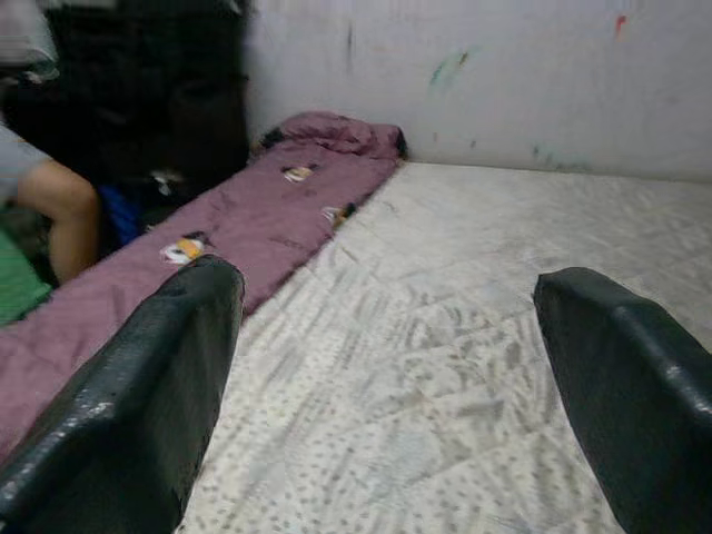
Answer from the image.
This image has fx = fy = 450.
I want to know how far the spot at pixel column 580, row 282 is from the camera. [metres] 0.090 metres
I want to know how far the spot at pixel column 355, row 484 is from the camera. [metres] 0.485 metres
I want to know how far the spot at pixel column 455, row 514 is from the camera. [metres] 0.453 metres
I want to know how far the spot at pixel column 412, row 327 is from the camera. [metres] 0.713 metres
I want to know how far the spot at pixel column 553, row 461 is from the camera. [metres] 0.499 metres
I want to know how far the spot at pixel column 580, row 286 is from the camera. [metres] 0.088 metres
